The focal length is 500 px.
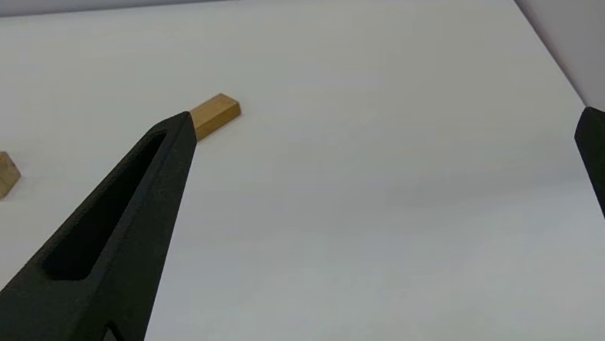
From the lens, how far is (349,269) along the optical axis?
1.097 ft

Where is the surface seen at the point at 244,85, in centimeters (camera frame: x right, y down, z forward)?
(-6.0, -9.0, 52.5)

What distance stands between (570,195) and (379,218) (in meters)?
0.145

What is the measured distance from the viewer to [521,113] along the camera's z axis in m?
0.437

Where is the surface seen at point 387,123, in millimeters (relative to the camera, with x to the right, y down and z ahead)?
(79, -43, 449)

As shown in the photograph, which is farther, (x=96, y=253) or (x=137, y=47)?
(x=137, y=47)

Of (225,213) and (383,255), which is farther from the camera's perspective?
(225,213)

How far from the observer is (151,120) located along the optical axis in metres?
0.493

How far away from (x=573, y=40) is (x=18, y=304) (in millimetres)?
521

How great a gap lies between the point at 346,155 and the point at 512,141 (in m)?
0.142

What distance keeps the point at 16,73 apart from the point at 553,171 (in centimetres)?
59.4

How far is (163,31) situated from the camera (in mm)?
650

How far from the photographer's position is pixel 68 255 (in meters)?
0.088

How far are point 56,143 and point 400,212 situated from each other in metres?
0.334

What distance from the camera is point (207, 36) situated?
621mm

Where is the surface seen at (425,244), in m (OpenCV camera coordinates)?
(0.086, 0.051, 0.341)

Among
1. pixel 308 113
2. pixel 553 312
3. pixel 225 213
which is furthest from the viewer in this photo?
pixel 308 113

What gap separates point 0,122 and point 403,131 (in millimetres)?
410

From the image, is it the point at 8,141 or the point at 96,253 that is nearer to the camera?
the point at 96,253

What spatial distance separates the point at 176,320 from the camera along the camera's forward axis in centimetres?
32.4

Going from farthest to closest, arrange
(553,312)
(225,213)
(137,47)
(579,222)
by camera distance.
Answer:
(137,47)
(225,213)
(579,222)
(553,312)

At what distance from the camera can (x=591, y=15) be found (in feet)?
1.398

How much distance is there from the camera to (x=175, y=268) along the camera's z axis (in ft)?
1.166
